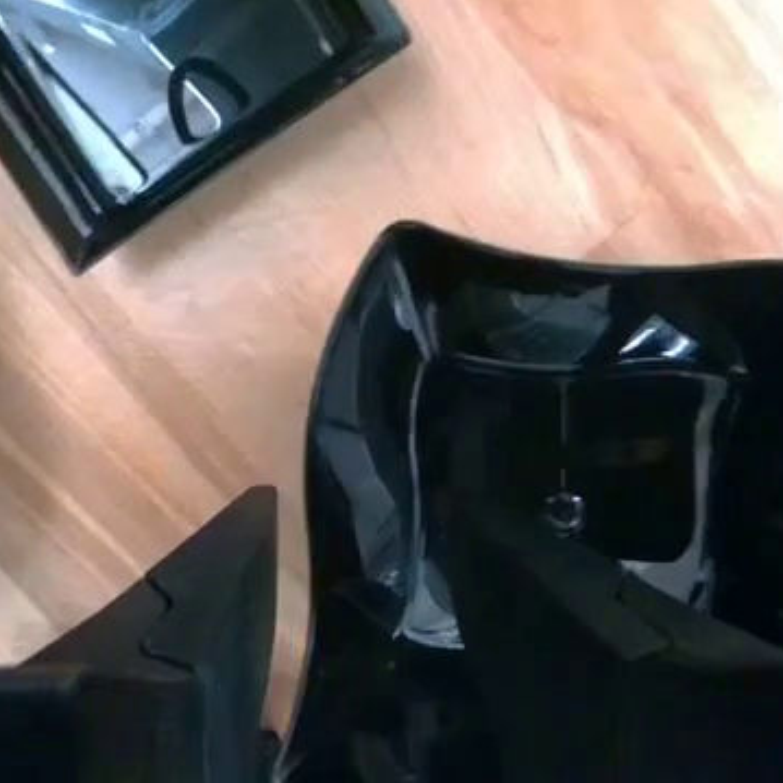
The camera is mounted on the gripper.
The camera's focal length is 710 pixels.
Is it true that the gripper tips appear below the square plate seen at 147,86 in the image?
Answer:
Yes.
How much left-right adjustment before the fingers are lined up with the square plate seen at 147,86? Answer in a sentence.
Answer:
Laterally, the square plate seen at 147,86 lies away from the gripper tips by 3.7 centimetres to the left.
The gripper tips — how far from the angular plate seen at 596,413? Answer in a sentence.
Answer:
The gap between the jaw tips and the angular plate seen at 596,413 is about 3.7 centimetres.
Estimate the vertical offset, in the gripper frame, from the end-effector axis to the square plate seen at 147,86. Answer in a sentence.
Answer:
In the gripper frame, the square plate seen at 147,86's up/down displacement from the approach line is 6.2 centimetres up.
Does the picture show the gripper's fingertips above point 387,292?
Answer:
No.
